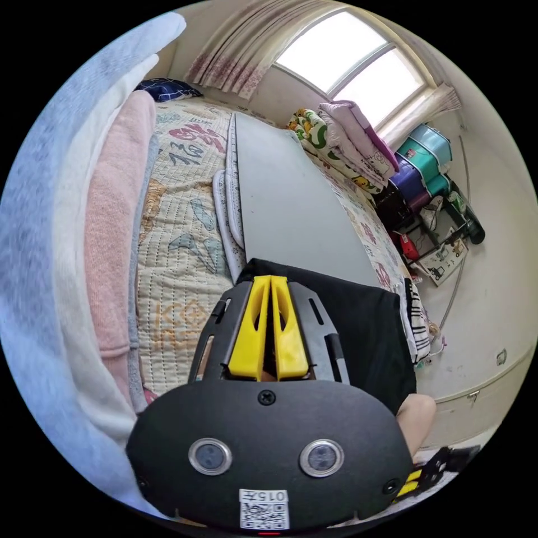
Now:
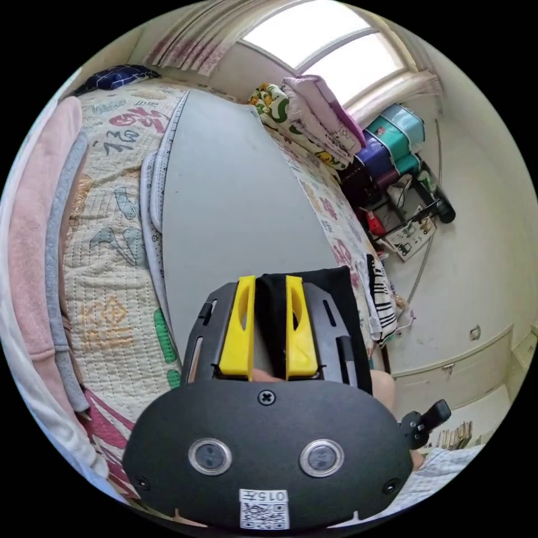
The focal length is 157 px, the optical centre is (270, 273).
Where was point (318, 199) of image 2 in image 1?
[359, 224]
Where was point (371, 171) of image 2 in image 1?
[404, 195]
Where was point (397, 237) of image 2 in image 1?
[430, 261]
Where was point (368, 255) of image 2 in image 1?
[406, 279]
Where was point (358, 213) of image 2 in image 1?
[393, 236]
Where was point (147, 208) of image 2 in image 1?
[225, 222]
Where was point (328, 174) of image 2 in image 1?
[364, 198]
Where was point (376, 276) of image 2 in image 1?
[413, 299]
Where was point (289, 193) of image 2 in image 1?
[337, 218]
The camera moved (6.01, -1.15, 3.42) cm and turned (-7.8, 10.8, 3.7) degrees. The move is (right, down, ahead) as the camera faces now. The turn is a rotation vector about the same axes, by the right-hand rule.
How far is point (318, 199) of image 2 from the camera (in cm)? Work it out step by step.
Same point in image 1: (359, 224)
Lens distortion: too large to triangulate
Depth by eye ≈ 64.6 cm
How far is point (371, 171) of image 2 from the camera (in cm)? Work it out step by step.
Same point in image 1: (404, 195)
Lens distortion: too large to triangulate
Depth by eye ≈ 135.9 cm
